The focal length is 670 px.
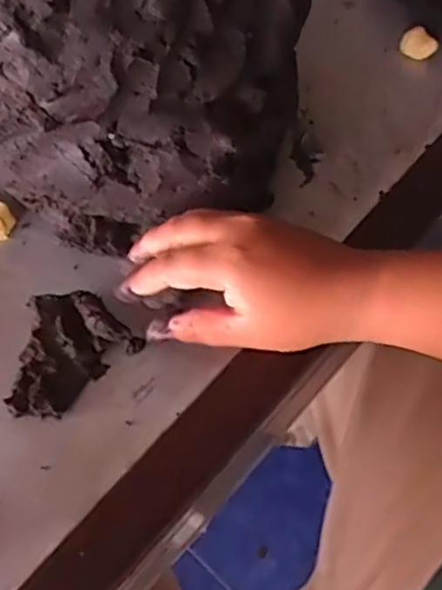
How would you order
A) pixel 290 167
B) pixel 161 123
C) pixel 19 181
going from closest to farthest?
pixel 161 123 < pixel 19 181 < pixel 290 167

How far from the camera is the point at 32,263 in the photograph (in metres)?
0.472

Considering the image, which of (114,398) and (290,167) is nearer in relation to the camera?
(114,398)

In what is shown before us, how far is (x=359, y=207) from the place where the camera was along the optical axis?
0.486 meters

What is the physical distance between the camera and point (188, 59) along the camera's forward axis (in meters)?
0.361

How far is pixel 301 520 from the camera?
3.395 ft

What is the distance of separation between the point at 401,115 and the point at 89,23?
0.278 metres

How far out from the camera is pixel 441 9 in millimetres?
527

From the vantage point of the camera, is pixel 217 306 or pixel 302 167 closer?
pixel 217 306

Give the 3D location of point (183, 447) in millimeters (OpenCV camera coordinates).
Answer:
(-23, 92, 420)

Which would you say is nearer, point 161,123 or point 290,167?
point 161,123

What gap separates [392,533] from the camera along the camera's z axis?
0.474 meters

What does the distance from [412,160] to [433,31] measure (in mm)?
121

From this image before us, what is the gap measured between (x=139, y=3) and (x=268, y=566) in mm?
884

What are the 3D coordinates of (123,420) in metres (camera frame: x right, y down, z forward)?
(-0.060, 0.077, 0.424)

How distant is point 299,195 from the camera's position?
48.5 centimetres

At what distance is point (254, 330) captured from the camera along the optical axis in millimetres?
401

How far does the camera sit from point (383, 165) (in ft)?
1.631

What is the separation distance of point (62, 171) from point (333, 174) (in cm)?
19.8

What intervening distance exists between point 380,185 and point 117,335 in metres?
0.218

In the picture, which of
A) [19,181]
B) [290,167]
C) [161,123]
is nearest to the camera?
[161,123]

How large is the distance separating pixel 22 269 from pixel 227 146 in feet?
0.572

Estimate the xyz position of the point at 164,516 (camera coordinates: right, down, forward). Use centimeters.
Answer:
(-3.4, 13.0, 41.4)
